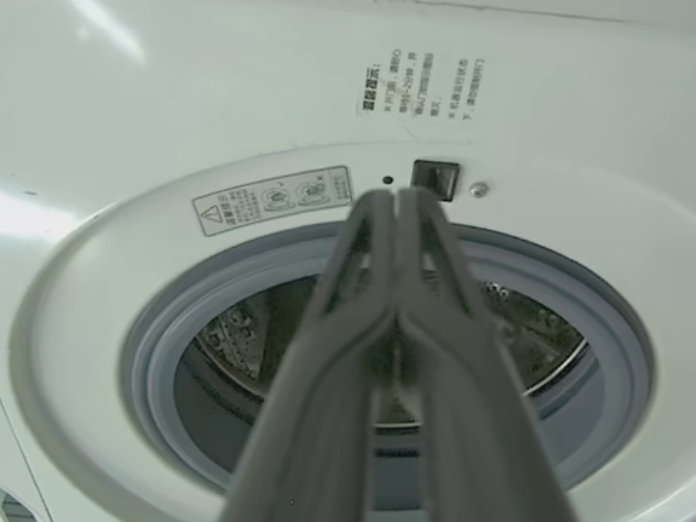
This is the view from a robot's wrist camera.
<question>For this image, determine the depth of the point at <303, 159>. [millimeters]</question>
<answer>It's roughly 332 mm from the lens.</answer>
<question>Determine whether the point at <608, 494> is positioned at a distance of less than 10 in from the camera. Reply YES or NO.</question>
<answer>NO</answer>
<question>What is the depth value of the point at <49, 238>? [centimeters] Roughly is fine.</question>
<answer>35 cm or so.</answer>
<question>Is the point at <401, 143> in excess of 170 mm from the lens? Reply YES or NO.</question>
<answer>YES</answer>
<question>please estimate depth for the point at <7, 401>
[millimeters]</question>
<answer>About 463 mm from the camera.</answer>
